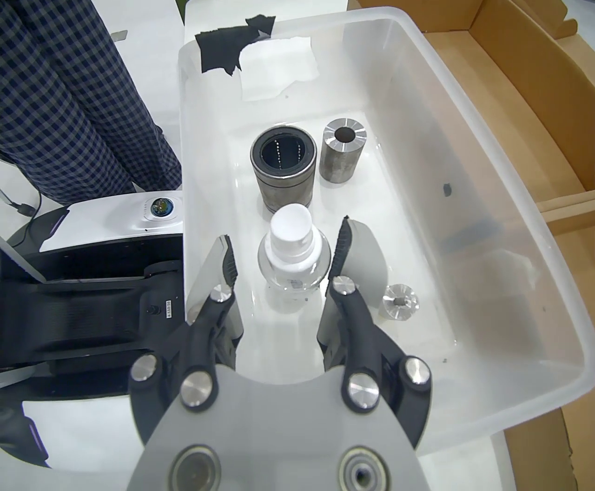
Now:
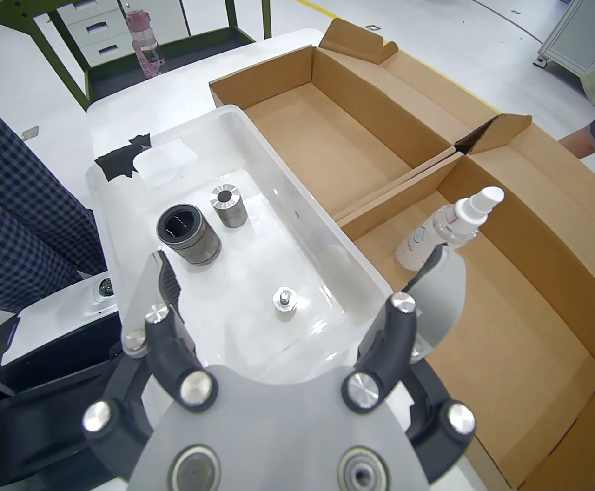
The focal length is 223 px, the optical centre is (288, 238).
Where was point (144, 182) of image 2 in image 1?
[242, 89]
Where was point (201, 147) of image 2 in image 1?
[328, 61]
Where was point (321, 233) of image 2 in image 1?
[492, 230]
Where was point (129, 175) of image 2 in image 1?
[230, 71]
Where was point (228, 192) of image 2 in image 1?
[351, 132]
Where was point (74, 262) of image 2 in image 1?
[132, 174]
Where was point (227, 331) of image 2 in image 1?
[295, 310]
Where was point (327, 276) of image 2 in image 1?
[448, 288]
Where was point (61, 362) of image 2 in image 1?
[97, 266]
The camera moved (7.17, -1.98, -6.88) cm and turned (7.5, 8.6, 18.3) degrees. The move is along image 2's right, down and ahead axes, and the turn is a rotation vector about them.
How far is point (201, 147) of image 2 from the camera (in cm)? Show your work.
Match in image 1: (328, 61)
Lens distortion: too large to triangulate
Depth by eye ~ 29.3 cm
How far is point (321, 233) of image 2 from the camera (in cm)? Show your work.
Match in image 1: (492, 230)
Lens distortion: too large to triangulate
Depth by eye ~ 22.1 cm
